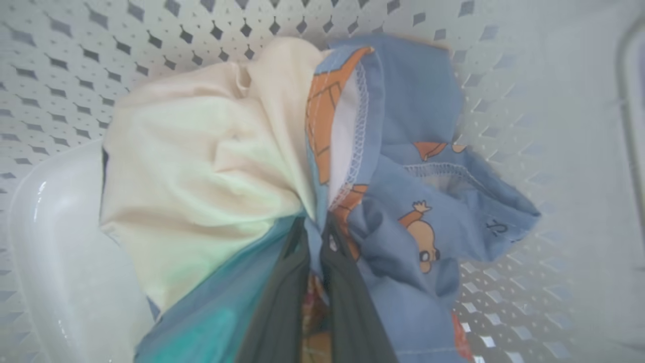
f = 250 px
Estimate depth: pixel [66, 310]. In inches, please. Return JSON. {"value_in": 5.5}
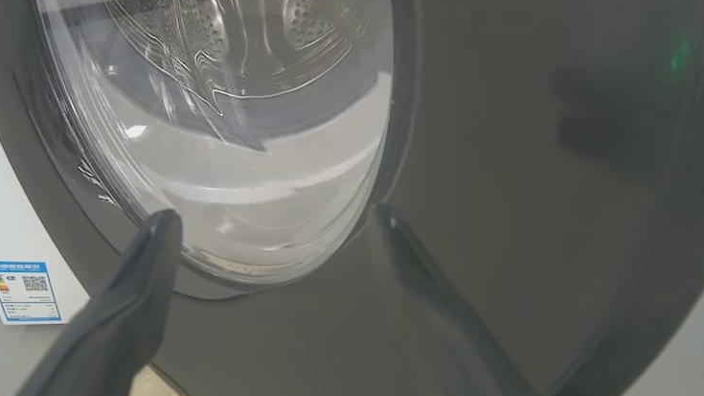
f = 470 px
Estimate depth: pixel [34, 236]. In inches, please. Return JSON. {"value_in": 19.0}
